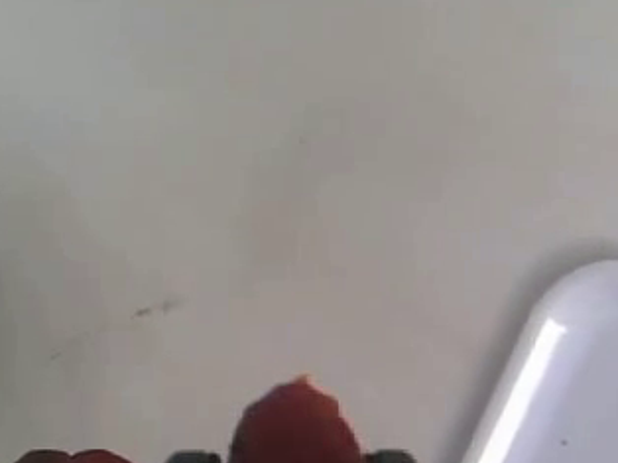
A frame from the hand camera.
Answer this for the image: point [24, 203] closer to the camera than point [447, 363]?
1: Yes
2: No
Answer:
2: No
Distance, point [24, 203] to point [193, 393]?
1: 26.4 in
2: 12.0 in
Answer:
2: 12.0 in
So how far away from us is point [193, 393] in this picture?
1: 19.2 in
2: 9.4 in
Answer:
1: 19.2 in
what depth is point [370, 462] at
1: 8.3 in
2: 15.8 in
3: 30.1 in
4: 4.4 in
Answer:
4: 4.4 in
So how far away from us is point [8, 66] in this picture?
1: 47.3 in
2: 32.9 in
Answer:
2: 32.9 in
Point [154, 34] is how far from the camera?
1: 40.9 in
2: 14.8 in
3: 68.2 in
4: 24.6 in
Answer:
4: 24.6 in
Is point [313, 274] nearer than 9 in to the camera or not?
1: No
2: Yes
Answer:
1: No
